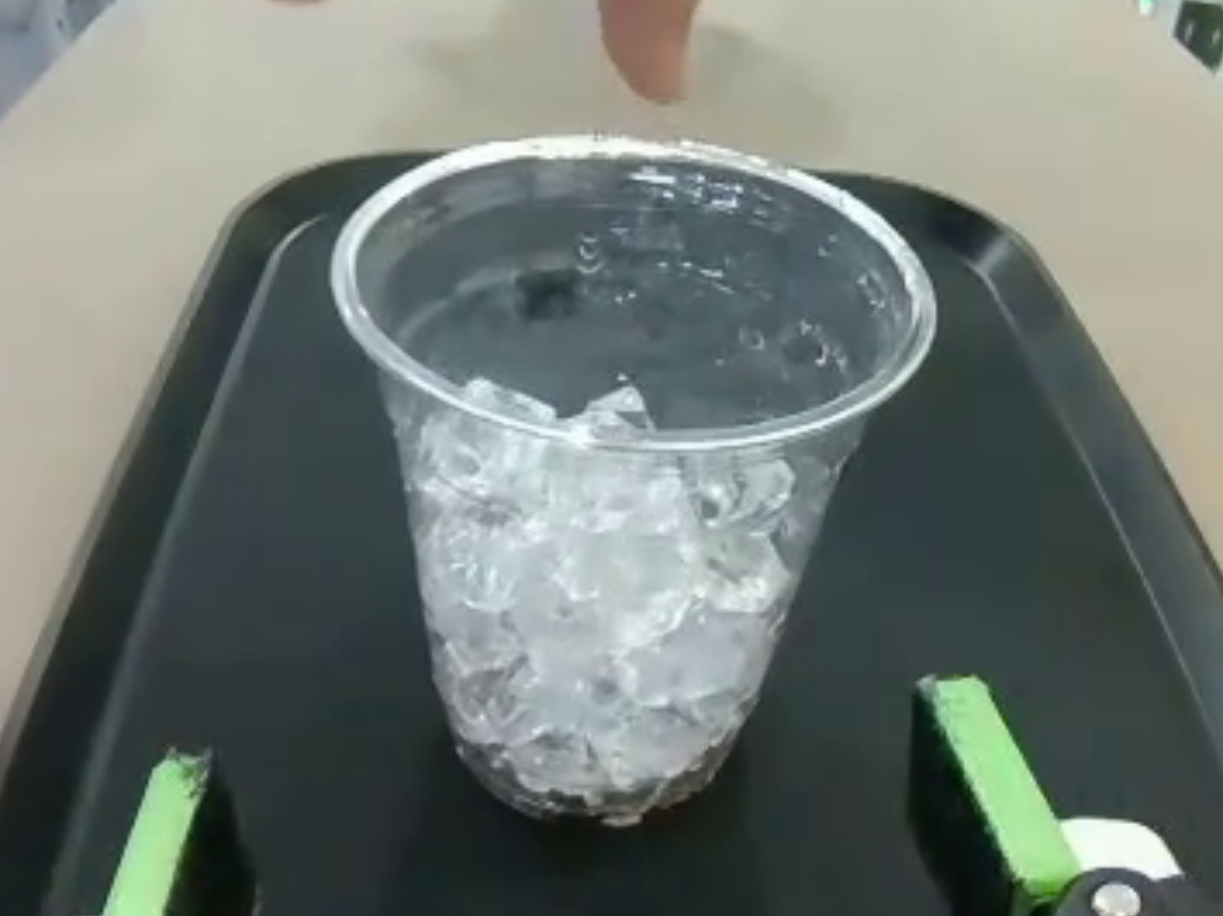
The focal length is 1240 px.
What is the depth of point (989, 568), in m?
0.299
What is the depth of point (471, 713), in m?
0.226
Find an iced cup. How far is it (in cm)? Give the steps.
Location: (633, 343)
Endpoints: (592, 138), (745, 720)
Size in the image = √((745 − 592)² + (720 − 138)²) = 602 px
Physical size ≈ 11.2 cm
Depth = focal length × physical size / size in the image = 1240 × 11.2 / 602 = 23.1 cm
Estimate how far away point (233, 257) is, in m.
0.373
